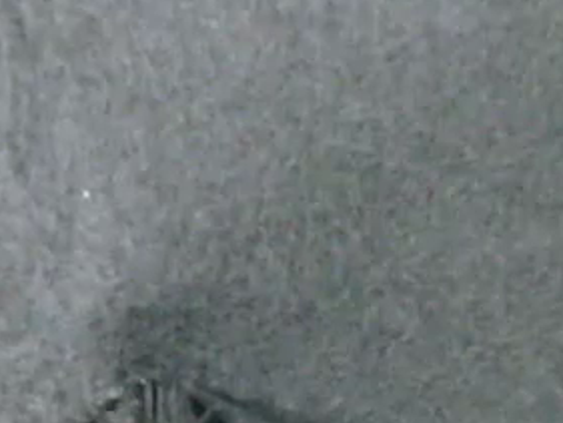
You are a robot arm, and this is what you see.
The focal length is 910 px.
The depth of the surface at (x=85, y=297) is 5.0 inches.
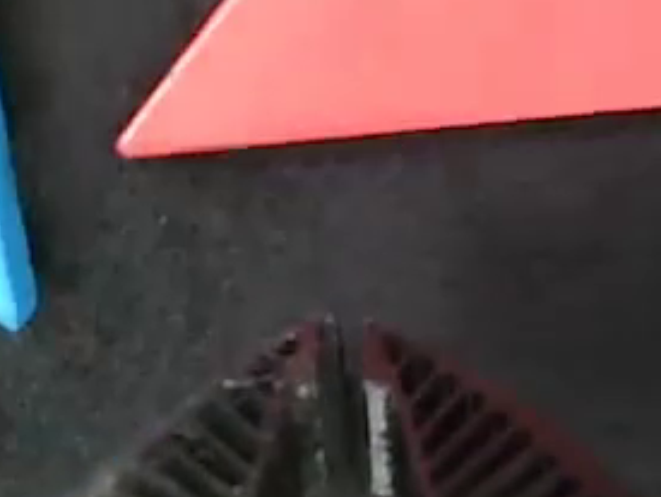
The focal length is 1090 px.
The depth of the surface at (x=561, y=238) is 5.6 inches.
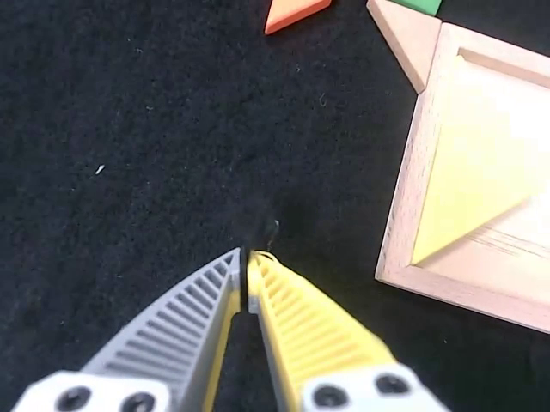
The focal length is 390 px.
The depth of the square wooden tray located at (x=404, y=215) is 6.4 inches.
